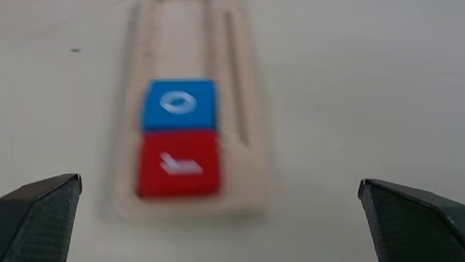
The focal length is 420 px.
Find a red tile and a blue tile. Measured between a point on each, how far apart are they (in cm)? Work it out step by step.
Red tile: pixel (179, 158), depth ≈ 16.4 cm
Blue tile: pixel (177, 105), depth ≈ 18.3 cm
Gap across the image ≈ 2.4 cm
Depth gap = 18.3 − 16.4 = 1.9 cm
Total distance = √(gap across the image² + depth gap²) = √(2.4² + 1.9²) = 3.1 cm
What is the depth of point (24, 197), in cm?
7.6
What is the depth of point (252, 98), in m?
0.20
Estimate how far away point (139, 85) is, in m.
0.21
